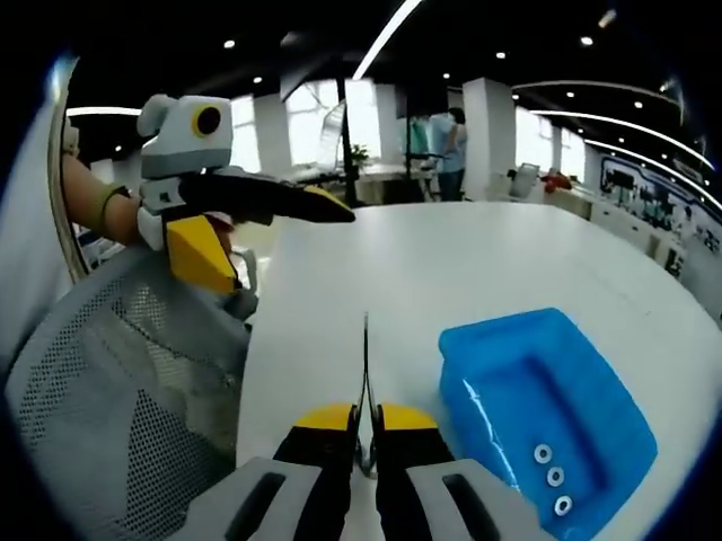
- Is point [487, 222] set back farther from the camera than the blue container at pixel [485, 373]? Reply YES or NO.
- YES
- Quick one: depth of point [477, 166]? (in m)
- It's 3.044 m away.
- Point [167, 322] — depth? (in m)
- Roughly 0.149 m.
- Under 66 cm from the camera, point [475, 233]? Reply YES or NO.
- YES
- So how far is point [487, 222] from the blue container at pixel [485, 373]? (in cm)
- Somewhere around 48.6 cm.
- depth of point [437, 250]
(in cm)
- Close to 39.0 cm.
